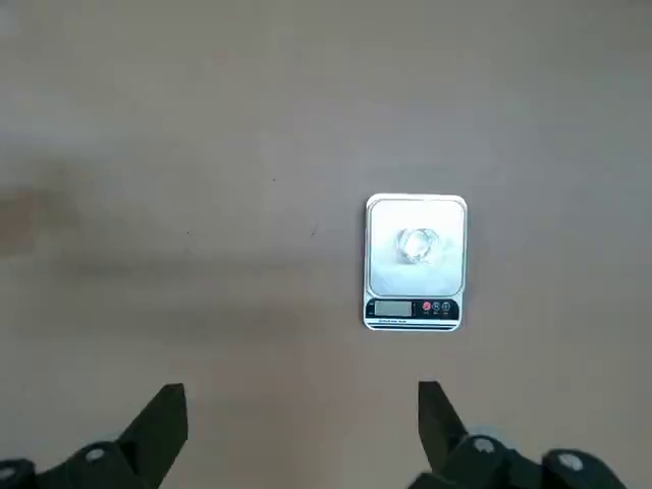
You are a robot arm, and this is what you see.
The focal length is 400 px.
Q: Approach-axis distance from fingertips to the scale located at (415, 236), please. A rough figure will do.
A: About 16 inches
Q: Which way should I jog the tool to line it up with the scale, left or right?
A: Right
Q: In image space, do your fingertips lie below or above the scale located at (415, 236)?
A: Below
